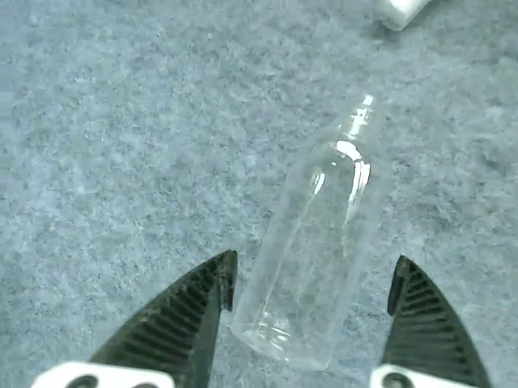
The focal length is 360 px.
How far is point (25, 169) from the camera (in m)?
0.213
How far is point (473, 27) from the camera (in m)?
0.181
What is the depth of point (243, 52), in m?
0.202
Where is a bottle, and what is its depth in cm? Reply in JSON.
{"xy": [290, 315], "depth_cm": 16.9}
